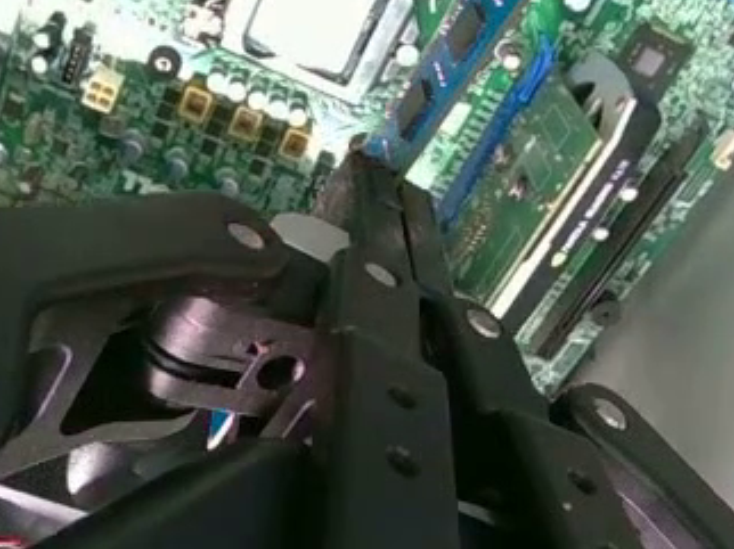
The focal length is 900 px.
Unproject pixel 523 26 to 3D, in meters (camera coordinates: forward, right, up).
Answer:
(0.298, 0.050, 0.081)

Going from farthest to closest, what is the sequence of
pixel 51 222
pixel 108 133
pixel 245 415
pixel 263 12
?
pixel 108 133 > pixel 263 12 > pixel 245 415 > pixel 51 222

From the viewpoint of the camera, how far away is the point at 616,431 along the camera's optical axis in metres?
0.119

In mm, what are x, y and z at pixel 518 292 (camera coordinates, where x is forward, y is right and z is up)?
(268, 44, -5)

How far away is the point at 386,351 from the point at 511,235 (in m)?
0.174

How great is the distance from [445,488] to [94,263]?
0.042 meters

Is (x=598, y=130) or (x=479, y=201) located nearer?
(x=598, y=130)

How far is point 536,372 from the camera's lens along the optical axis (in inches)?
14.69

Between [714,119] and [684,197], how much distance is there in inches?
1.19

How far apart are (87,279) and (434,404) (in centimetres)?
3.8

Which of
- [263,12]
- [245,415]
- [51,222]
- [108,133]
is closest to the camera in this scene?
[51,222]

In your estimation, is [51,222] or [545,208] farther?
[545,208]

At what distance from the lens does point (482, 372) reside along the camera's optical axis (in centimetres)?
11.7

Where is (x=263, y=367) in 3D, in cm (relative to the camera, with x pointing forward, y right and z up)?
(11.8, -1.4, -1.2)

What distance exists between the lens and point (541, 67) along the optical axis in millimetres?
291

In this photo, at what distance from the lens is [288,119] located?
30.7 centimetres

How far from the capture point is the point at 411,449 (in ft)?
0.288

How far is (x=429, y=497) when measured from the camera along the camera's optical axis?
0.272 ft

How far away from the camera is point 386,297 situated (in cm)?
12.1

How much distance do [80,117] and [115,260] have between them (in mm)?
233

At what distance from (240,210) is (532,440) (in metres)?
0.048

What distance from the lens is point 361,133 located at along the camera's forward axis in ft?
1.032

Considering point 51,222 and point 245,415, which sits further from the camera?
point 245,415
